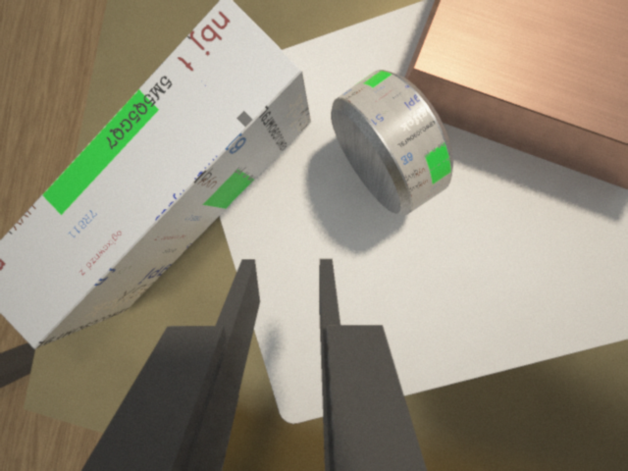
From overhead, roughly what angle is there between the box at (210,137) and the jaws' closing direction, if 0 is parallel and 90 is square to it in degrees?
about 44 degrees
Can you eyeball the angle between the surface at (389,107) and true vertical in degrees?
about 74 degrees
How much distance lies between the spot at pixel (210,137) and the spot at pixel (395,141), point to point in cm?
about 9.9 cm
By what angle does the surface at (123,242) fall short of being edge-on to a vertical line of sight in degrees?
about 90 degrees
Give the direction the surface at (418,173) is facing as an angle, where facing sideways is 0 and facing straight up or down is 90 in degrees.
about 56 degrees
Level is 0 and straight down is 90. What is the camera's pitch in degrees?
about 86 degrees
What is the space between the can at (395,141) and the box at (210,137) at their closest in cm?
about 1.8 cm
